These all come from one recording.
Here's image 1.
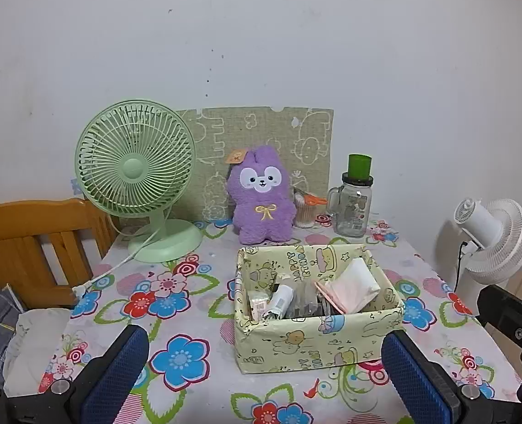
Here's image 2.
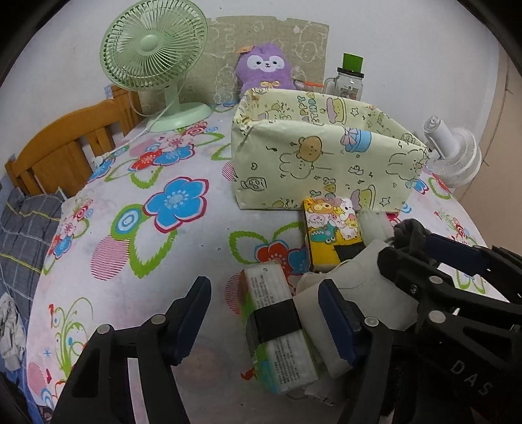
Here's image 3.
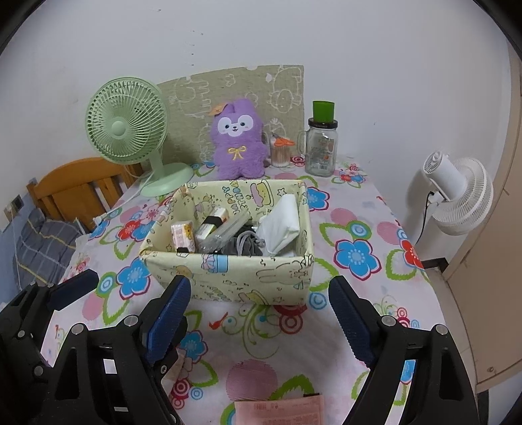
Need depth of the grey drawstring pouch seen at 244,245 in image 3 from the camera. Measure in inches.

9.9

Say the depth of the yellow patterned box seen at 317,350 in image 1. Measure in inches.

11.2

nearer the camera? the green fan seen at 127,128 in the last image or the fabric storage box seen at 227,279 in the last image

fabric storage box

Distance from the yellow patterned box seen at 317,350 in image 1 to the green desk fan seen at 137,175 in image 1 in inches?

14.6

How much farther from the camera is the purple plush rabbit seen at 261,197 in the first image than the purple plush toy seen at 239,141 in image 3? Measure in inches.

4.6

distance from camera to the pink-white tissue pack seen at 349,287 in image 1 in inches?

14.3

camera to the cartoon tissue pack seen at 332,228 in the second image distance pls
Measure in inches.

6.5

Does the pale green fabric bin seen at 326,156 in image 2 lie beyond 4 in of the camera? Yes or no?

yes

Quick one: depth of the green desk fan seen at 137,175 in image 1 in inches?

16.7

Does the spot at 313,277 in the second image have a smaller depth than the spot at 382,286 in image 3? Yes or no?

yes

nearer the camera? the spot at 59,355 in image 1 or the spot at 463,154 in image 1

spot at 59,355 in image 1

